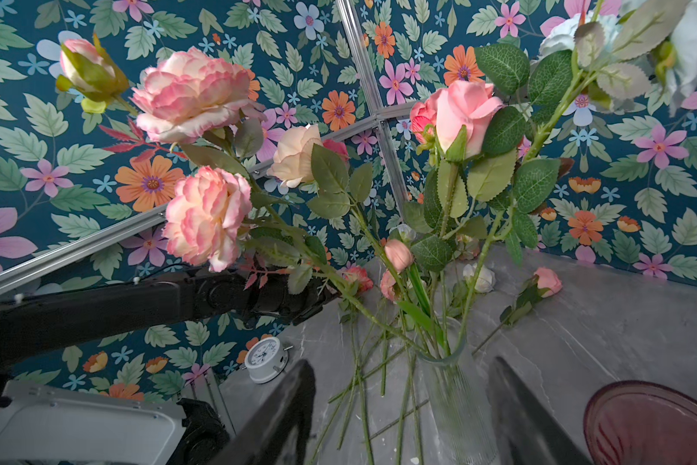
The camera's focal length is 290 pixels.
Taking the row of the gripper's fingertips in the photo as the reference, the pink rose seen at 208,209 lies above it.
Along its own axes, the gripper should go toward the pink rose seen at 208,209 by 4.8 inches left and 0.1 inches up.
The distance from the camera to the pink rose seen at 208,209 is 7.5 inches.
